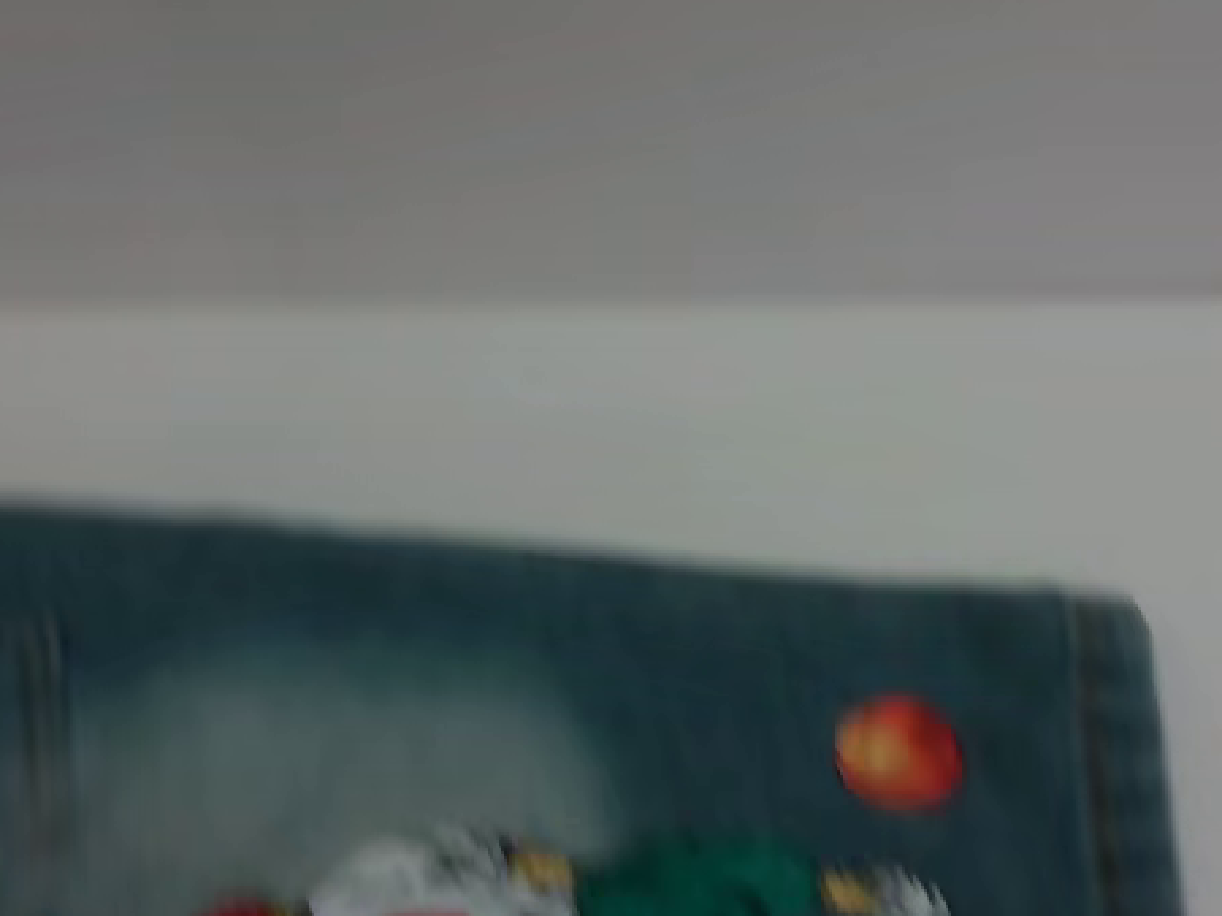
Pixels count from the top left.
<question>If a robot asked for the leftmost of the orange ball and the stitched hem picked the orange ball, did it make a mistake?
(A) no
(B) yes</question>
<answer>(A) no</answer>
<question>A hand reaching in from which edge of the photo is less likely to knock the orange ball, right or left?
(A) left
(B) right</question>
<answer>(A) left</answer>
